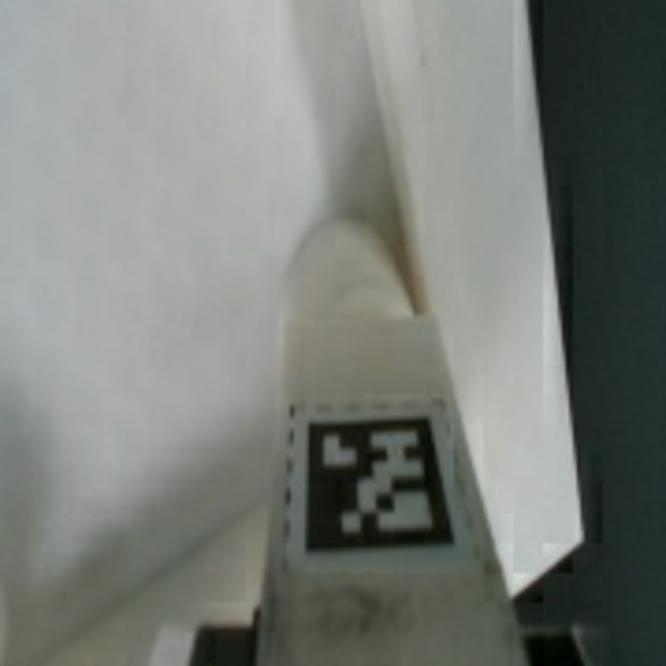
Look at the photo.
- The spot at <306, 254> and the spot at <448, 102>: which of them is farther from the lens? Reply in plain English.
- Comparing the spot at <448, 102> and the spot at <306, 254>, the more distant object is the spot at <306, 254>.
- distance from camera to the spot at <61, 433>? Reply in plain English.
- Along the camera's viewing axis, the spot at <61, 433> is 15.2 cm out.
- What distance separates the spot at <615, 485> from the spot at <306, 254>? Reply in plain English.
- The actual distance between the spot at <615, 485> and the spot at <306, 254> is close to 10.8 cm.
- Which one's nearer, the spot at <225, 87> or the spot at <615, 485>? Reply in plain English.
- Between the spot at <225, 87> and the spot at <615, 485>, the lens is nearest to the spot at <225, 87>.
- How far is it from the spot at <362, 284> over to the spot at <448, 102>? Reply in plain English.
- A string stretched from the spot at <362, 284> to the spot at <448, 102> would measure 3.0 cm.
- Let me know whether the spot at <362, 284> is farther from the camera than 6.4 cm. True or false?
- true
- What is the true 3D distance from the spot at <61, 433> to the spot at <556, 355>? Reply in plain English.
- The estimated distance from the spot at <556, 355> to the spot at <61, 433> is 12.2 cm.
